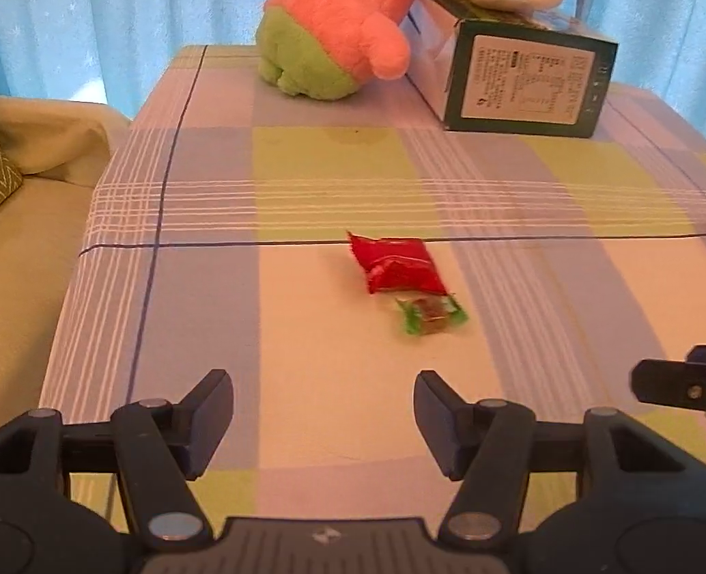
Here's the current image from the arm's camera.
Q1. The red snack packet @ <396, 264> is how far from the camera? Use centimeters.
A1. Around 33.4 cm

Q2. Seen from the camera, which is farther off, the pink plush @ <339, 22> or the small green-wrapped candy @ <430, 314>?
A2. The pink plush

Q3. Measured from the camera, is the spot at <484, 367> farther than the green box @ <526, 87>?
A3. Nope

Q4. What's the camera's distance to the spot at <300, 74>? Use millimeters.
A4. Around 516 mm

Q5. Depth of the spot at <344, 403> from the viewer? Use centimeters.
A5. Around 28.8 cm

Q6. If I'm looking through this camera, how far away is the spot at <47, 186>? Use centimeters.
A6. Around 91.5 cm

